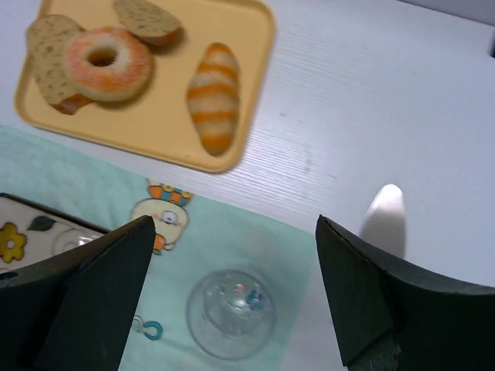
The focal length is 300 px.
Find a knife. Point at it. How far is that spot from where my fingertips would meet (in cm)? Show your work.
Where the fingertips would meet: at (234, 223), depth: about 14.9 cm
Knife: at (384, 226), depth: about 35.5 cm
Forward = object depth - fingertip depth = 35.5 - 14.9 = 20.6 cm
Right of the fingertips: about 16.7 cm
Down from the fingertips: about 2.6 cm
Straight-line distance = sqrt(forward^2 + right^2 + down^2) = sqrt(20.6^2 + 16.7^2 + 2.6^2) = 26.6 cm
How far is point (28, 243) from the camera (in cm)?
37.9
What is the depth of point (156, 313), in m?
0.370
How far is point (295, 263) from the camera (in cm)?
36.1
